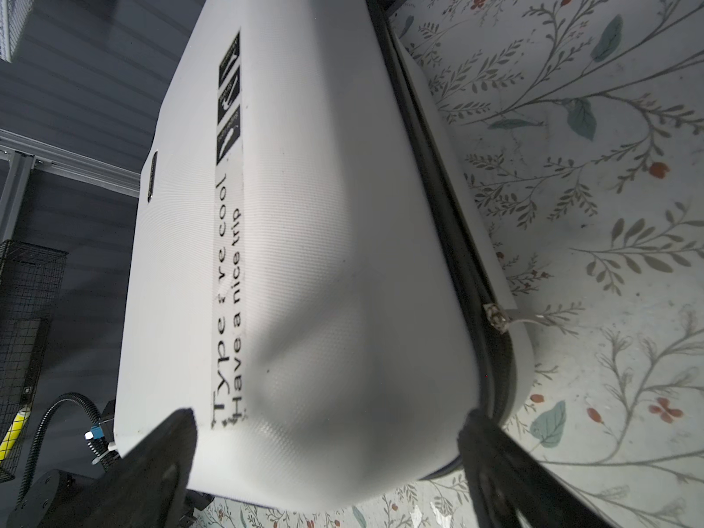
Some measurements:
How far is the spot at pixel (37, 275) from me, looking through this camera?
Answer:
Estimated at 58.4 cm.
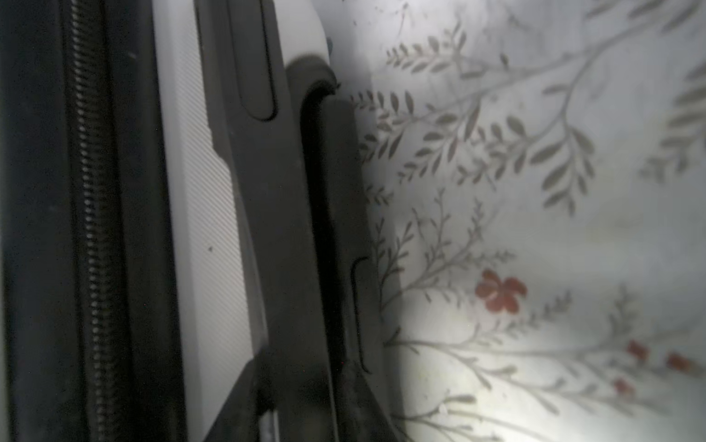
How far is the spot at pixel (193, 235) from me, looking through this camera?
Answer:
Estimated at 8.3 cm.
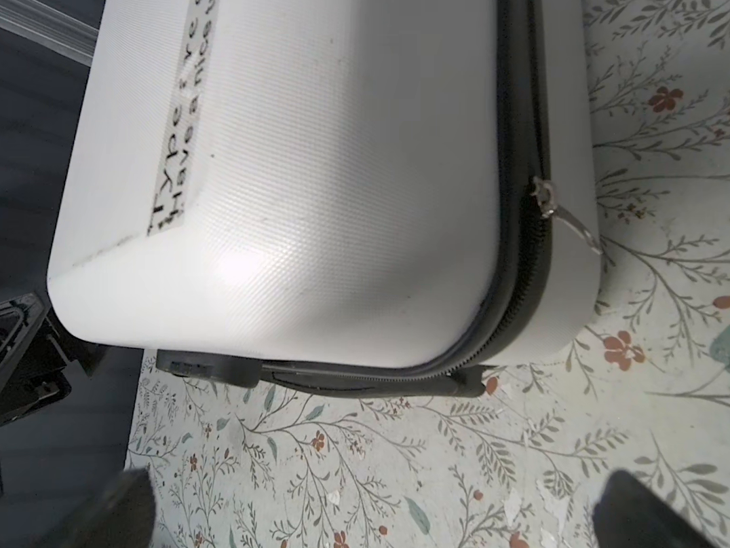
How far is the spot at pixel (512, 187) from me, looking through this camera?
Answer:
Estimated at 14.5 cm.
